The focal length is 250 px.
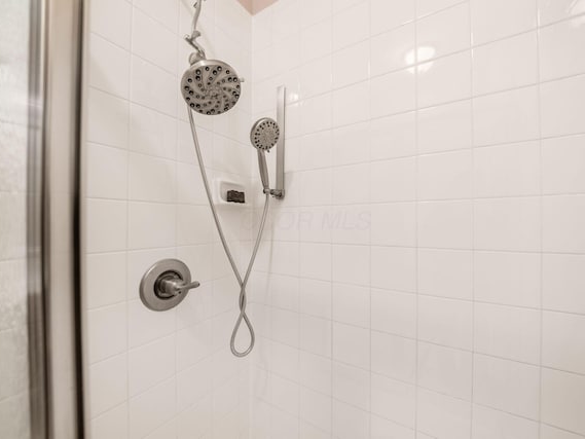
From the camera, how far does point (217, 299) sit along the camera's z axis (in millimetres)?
950

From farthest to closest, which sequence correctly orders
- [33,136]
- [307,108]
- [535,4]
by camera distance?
[307,108], [535,4], [33,136]

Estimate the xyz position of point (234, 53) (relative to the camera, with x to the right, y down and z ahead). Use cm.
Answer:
(-23, -68, 104)

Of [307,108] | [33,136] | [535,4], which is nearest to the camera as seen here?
[33,136]

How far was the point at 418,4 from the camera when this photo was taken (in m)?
0.72

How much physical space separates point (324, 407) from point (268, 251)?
1.97 ft

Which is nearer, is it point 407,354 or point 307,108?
point 407,354

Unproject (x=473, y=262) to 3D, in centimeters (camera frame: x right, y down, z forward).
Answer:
(49, 12, 65)

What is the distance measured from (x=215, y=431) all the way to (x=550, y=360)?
3.54 ft

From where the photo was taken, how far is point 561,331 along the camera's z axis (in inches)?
21.7

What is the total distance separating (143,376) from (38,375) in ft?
1.41

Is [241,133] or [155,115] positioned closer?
[155,115]

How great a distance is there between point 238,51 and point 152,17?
35 centimetres

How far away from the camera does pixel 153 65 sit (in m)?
0.77

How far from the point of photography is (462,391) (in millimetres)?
657

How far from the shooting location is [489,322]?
24.7 inches

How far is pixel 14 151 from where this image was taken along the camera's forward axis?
38 cm

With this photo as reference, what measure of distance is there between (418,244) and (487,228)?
0.17 metres

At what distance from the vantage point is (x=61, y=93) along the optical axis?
0.37 meters

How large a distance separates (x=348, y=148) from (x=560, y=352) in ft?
2.52

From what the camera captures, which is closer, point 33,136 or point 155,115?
point 33,136

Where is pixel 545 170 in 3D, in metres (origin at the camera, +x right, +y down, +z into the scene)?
(0.61, -0.12, 0.57)

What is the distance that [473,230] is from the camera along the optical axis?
2.12ft
